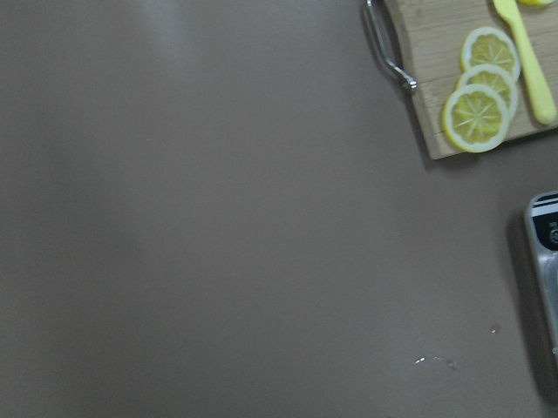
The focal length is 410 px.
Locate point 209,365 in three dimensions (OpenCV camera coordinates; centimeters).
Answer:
(-5.3, 11.6, 30.6)

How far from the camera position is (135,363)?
0.975 feet

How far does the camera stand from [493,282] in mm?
356

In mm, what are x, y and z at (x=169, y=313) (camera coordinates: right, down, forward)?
(-82, 77, 304)

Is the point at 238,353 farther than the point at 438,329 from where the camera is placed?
No

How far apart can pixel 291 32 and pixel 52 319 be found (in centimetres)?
29.0

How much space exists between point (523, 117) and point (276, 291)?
0.864ft

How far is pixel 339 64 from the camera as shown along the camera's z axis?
34.6 centimetres

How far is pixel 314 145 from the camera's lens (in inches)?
13.21

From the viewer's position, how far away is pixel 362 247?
13.23 inches

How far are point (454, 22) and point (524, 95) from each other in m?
0.089

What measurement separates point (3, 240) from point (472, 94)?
38.0 cm

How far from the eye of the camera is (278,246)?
323 mm

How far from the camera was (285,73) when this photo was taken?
0.336 m

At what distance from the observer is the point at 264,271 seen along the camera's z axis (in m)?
0.320

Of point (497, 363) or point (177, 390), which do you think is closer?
point (177, 390)

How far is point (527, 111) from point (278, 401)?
1.062 ft

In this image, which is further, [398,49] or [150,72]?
[398,49]

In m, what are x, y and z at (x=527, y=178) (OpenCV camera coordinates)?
(0.227, -0.030, 0.371)

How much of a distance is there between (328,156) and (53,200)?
0.213 meters

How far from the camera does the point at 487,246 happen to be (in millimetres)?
358
